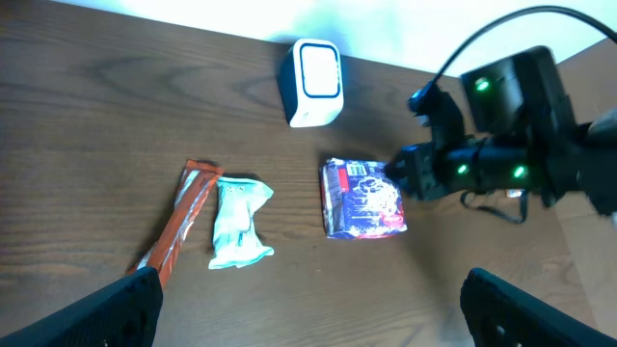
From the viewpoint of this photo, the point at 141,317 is 0.085 meters away.
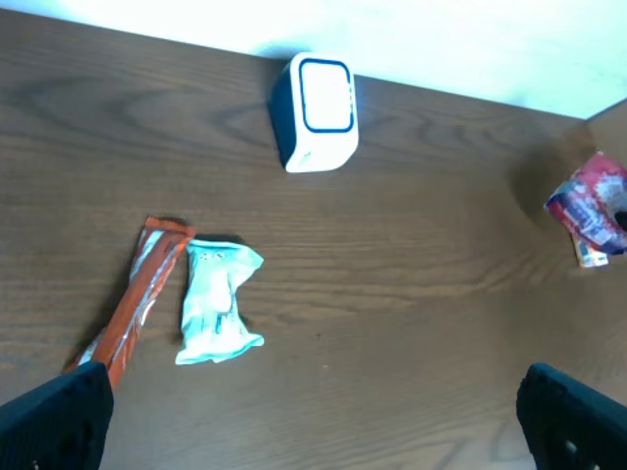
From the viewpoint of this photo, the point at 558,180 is 0.842 meters away.
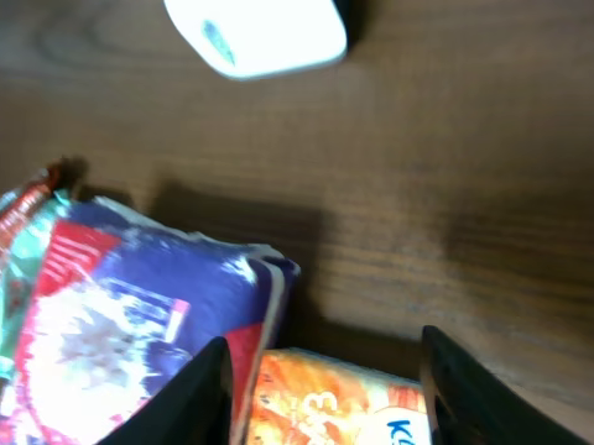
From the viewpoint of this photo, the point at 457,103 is 0.176 meters away.
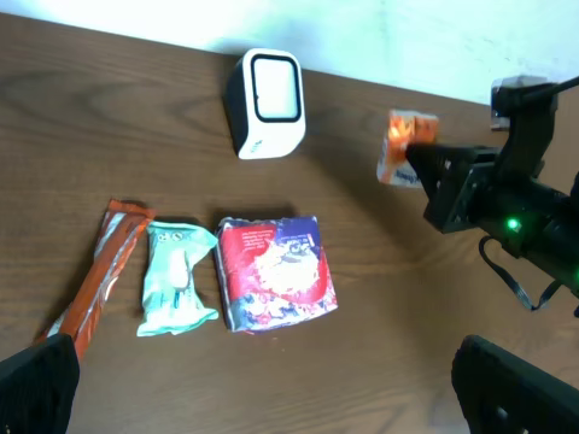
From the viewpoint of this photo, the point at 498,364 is 0.081 meters away.
